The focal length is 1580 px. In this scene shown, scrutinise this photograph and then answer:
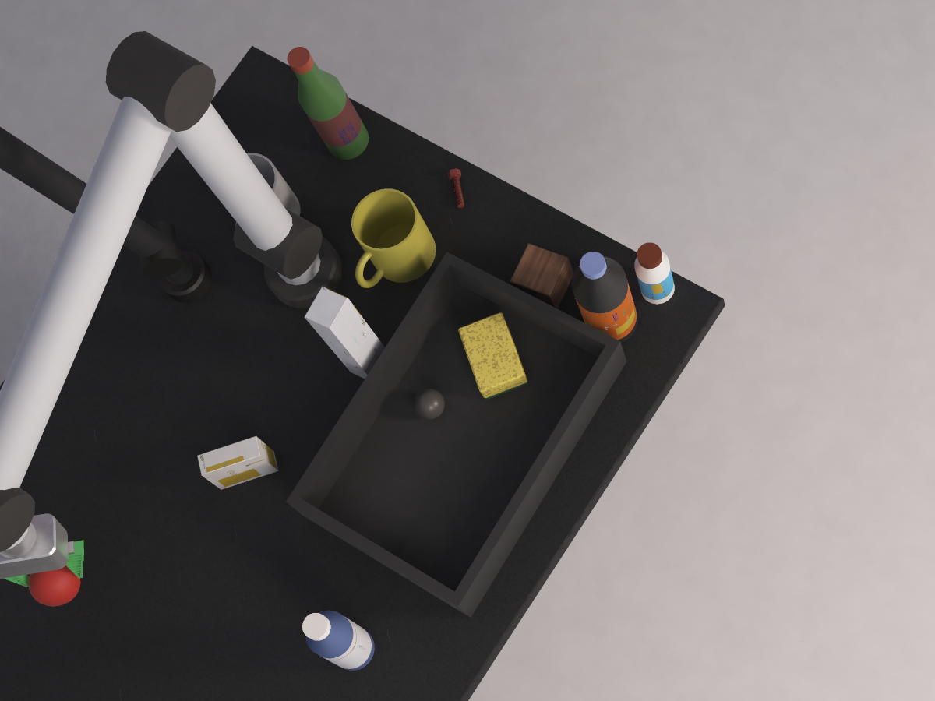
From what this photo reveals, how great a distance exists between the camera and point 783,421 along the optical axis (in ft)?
8.774

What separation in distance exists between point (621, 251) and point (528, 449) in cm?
29.1

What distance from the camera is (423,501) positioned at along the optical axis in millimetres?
2004

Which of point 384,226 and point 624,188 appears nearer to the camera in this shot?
point 384,226

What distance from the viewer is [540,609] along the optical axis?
8.698ft

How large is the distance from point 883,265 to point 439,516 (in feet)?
3.653

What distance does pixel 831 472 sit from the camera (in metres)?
2.629

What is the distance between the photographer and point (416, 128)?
301.0 cm

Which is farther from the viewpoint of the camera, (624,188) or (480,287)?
(624,188)

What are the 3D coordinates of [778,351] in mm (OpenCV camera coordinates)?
(536, 2, 2717)

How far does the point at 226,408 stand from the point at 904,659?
1.167 m

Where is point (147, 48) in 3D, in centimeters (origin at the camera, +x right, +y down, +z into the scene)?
(-33.2, -31.3, 163.8)

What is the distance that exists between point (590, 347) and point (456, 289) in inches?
8.07

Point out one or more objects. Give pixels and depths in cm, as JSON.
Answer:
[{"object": "block", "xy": [543, 275], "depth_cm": 201.5}, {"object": "bolt", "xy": [455, 178], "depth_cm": 213.9}]

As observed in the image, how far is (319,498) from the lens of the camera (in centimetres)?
201.8

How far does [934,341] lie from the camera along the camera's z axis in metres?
2.668

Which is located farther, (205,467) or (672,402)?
(672,402)

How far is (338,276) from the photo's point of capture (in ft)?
6.964
